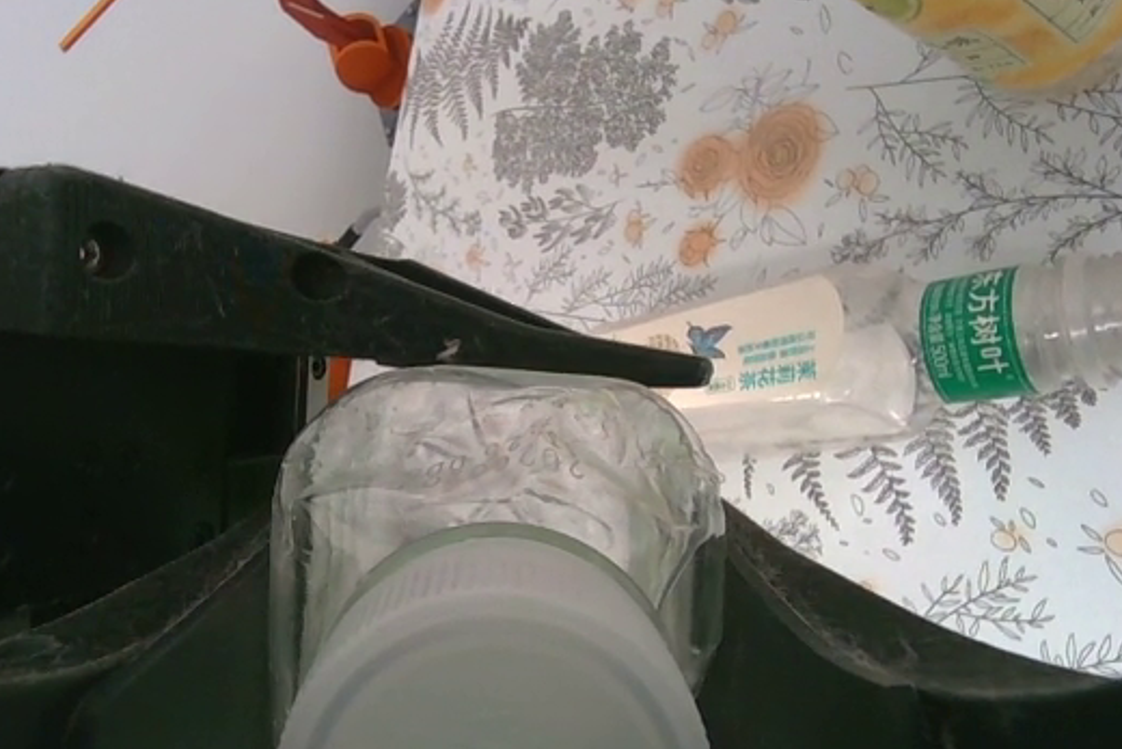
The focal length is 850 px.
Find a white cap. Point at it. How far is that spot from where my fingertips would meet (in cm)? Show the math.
Where the fingertips would meet: at (505, 496), depth: about 14.9 cm
White cap: at (495, 745), depth: about 7.6 cm
Forward = object depth - fingertip depth = 7.6 - 14.9 = -7.3 cm
Right of the fingertips: about 0.0 cm
Down from the fingertips: about 1.3 cm
Distance = sqrt(forward^2 + right^2 + down^2) = sqrt((-7.3)^2 + 0.0^2 + 1.3^2) = 7.4 cm
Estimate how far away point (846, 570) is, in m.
0.33
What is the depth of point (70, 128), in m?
0.58
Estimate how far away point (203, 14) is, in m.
0.62
